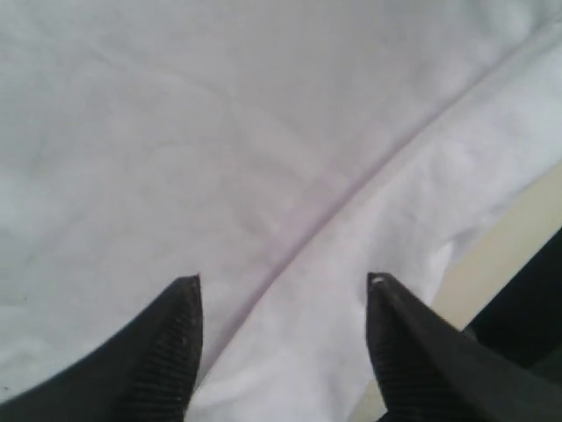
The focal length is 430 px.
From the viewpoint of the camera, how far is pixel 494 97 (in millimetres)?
204

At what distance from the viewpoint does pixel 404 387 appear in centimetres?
9.1

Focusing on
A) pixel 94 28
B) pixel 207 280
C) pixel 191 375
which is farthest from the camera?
pixel 207 280

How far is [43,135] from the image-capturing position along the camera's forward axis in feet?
0.571

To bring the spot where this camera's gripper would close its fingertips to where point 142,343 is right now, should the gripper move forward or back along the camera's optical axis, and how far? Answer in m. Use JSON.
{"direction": "back", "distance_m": 0.037}

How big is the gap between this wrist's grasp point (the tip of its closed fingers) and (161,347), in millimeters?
43

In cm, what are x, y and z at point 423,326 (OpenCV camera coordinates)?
(2.9, 2.7, 8.7)

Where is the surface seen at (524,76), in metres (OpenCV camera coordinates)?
(0.114, -0.053, 0.202)

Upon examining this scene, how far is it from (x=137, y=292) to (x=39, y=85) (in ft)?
0.318

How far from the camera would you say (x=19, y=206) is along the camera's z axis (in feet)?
0.593

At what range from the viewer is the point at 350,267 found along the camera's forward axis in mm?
218

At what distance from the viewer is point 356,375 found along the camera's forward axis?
238mm

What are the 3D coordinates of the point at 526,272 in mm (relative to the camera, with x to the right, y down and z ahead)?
(136, 45, 241)

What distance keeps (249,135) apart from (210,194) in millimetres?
32

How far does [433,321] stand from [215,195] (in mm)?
123

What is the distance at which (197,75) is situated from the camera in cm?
17.7

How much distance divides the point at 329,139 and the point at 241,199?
0.048 meters

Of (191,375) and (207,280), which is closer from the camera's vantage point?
(191,375)

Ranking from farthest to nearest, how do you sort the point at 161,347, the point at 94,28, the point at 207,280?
the point at 207,280 → the point at 94,28 → the point at 161,347

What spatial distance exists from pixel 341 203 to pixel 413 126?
0.049 metres

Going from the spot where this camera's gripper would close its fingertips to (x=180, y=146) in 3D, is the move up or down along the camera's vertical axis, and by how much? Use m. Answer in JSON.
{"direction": "up", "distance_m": 0.051}

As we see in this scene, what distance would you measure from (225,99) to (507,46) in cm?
13.0

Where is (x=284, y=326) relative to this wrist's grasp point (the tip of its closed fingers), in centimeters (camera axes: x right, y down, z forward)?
(0.1, 3.7, 10.1)

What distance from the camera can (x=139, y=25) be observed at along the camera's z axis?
16.8 centimetres

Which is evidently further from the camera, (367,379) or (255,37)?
(367,379)

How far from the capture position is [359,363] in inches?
9.28

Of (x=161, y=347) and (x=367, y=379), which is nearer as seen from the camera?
(x=161, y=347)
